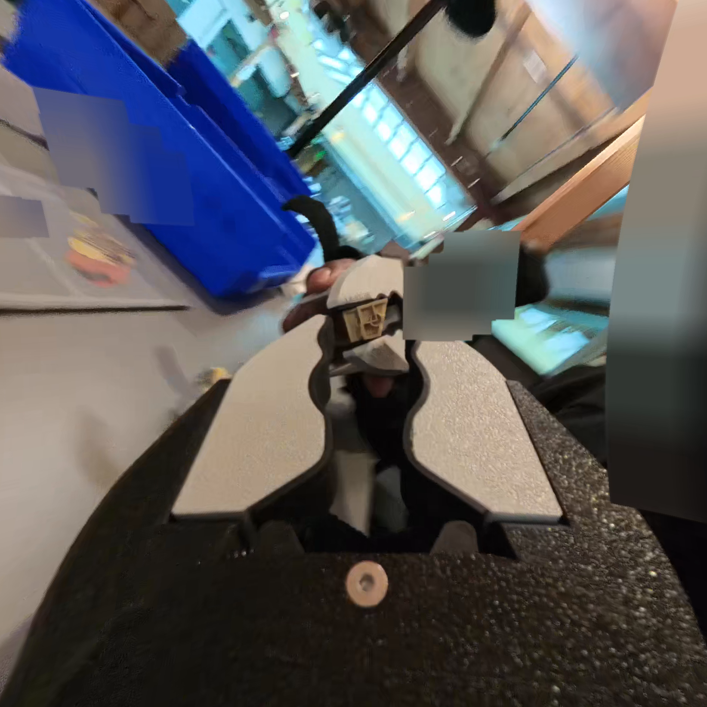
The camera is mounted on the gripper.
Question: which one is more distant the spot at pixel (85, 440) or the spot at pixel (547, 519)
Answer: The spot at pixel (85, 440) is further away.

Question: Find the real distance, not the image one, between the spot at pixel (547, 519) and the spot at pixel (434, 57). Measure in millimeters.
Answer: That's roughly 6078 mm.

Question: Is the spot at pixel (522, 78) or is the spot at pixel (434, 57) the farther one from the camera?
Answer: The spot at pixel (434, 57) lies farther out.

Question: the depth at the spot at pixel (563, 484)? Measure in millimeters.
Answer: Its depth is about 65 mm.

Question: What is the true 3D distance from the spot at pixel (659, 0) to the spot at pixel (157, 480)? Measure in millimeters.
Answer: Roughly 2633 mm in a straight line.

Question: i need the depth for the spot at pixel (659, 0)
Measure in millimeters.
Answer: I'd estimate 1499 mm.

